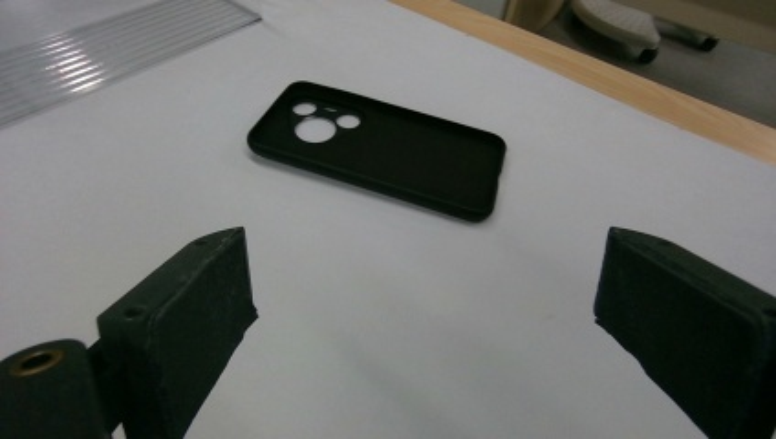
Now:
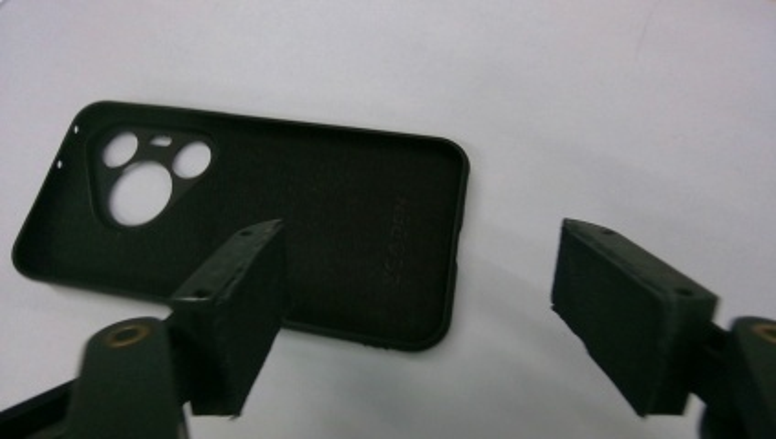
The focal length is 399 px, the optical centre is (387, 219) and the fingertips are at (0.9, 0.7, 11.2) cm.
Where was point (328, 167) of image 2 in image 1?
[429, 137]
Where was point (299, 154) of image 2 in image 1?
[412, 129]
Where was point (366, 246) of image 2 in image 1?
[447, 173]
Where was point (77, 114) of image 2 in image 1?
[290, 84]
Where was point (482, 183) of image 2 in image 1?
[511, 161]
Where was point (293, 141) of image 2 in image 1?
[410, 123]
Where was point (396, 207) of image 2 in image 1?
[465, 160]
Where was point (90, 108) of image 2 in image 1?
[295, 83]
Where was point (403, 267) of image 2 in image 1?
[467, 185]
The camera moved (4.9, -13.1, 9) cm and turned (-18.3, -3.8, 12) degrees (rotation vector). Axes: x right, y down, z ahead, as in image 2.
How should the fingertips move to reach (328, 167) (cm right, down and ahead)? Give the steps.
In image 1: (429, 137)
Lens distortion: small
Without the rotation = (429, 137) rotated by (18.3, 3.8, -12) degrees = (428, -23)
Shift in y = -23 - 167 = -190 px
Pixels from centre = -23 - 219 = -242 px
Depth = (focal length * move down - pixels from centre * move ahead) / shift = (399 * (-13.1) - (-242) * 9) / (-190) = (-5226.9 - (-2178)) / (-190) = -3048.9 / (-190) = 16.0 cm
Right of the camera = (x - centre x) * depth / focal length = (328 - 387) * 16.0 / 399 = -2.4 cm
Down from the camera = (y - centre y) * depth / focal length = (167 - 219) * 16.0 / 399 = -2.1 cm
From the fingertips = (right, down, depth) - fingertips = (-2.4, -2.1, 16.0) - (0.9, 0.7, 11.2) = (-3.3, -2.8, 4.8) cm
Is that point where the fingertips would close? no
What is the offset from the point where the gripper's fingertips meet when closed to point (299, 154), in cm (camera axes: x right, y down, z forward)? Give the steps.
In image 1: (412, 129)
Lens distortion: small
Without the rotation = (412, 129) rotated by (18.3, 3.8, -12) degrees = (407, -28)
Shift in y = -28 - 154 = -182 px
Pixels from centre = -28 - 219 = -247 px
Depth = (focal length * move down - pixels from centre * move ahead) / shift = (399 * (-13.1) - (-247) * 9) / (-182) = (-5226.9 - (-2223)) / (-182) = -3003.9 / (-182) = 16.5 cm
Right of the camera = (x - centre x) * depth / focal length = (299 - 387) * 16.5 / 399 = -3.6 cm
Down from the camera = (y - centre y) * depth / focal length = (154 - 219) * 16.5 / 399 = -2.7 cm
From the fingertips = (right, down, depth) - fingertips = (-3.6, -2.7, 16.5) - (0.9, 0.7, 11.2) = (-4.5, -3.4, 5.3) cm
Is that point where the fingertips would close? no
